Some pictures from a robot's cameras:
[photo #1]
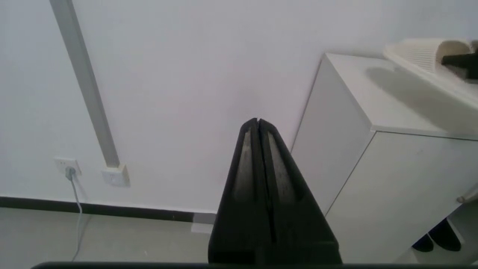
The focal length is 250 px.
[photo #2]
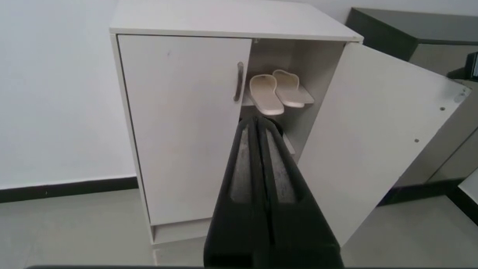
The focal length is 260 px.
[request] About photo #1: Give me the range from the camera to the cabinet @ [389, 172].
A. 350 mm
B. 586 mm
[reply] A
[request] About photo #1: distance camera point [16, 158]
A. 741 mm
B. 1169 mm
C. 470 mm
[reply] A
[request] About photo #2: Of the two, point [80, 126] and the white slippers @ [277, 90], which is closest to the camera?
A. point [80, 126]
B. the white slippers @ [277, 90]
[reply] B
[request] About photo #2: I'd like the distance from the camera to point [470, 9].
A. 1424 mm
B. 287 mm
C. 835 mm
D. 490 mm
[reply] C
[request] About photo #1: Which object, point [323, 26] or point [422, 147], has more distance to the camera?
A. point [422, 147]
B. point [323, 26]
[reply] B
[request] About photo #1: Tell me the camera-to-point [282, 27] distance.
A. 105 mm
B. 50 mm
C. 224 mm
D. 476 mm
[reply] D
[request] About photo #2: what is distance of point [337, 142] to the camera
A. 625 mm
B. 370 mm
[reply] A
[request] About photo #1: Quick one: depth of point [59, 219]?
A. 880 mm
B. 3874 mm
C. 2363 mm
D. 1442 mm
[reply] A
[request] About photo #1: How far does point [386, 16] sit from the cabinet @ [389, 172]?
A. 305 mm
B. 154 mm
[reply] A
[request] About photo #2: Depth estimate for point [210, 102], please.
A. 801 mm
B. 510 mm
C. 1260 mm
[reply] B
